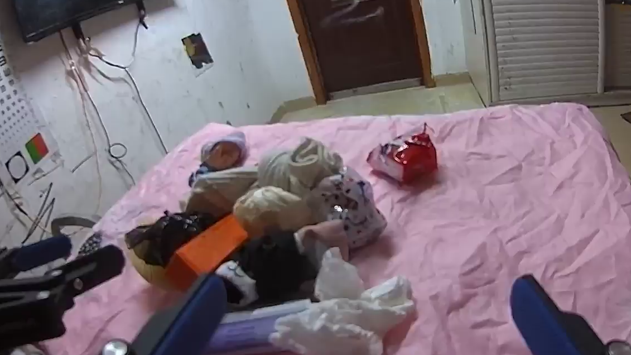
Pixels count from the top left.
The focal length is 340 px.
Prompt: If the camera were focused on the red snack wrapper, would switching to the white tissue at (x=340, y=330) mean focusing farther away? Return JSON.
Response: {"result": "no"}

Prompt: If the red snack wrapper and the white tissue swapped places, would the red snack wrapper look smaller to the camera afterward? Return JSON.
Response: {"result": "no"}

